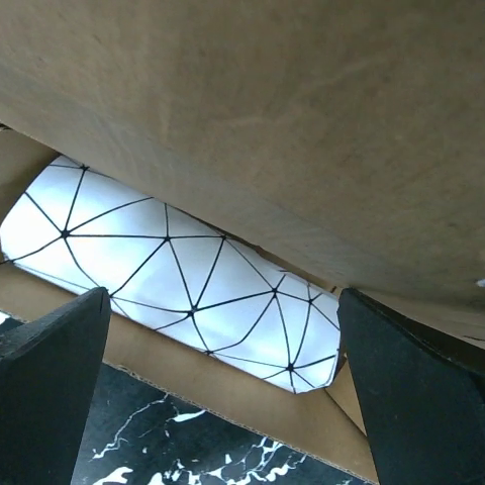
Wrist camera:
**Question:** Looking at the image, does the box at pixel (2, 290) sit to the right of the end effector?
1) Yes
2) No
**Answer:** 2

**Question:** How much approach distance remains between the fingertips and the box at pixel (2, 290)?
**Answer:** 1.4 cm

